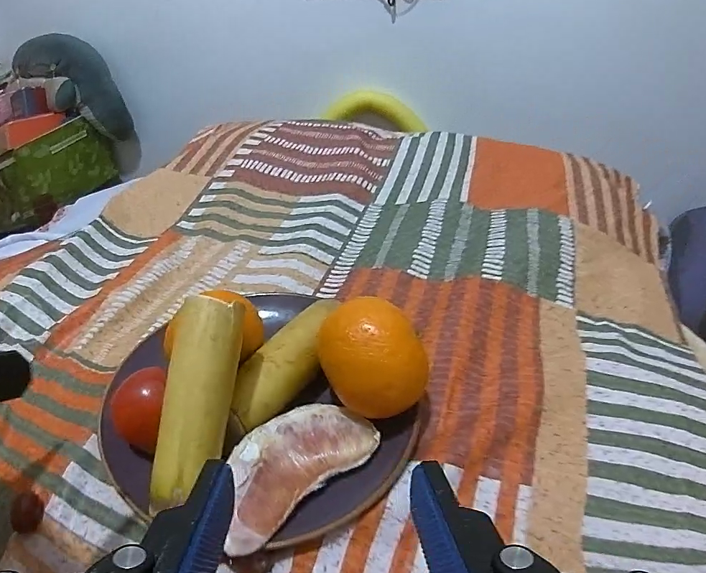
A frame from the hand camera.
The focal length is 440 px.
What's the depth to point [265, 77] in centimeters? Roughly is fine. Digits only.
128

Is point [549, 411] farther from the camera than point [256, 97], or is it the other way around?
point [256, 97]

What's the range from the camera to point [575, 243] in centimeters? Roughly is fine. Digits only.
39

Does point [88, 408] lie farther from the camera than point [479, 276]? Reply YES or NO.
NO

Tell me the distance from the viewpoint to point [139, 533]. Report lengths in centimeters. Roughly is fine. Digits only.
19

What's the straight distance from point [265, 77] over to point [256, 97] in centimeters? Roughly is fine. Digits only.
7

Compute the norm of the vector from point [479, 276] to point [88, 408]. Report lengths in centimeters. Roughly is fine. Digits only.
31

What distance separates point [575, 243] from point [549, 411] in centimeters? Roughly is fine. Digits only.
21

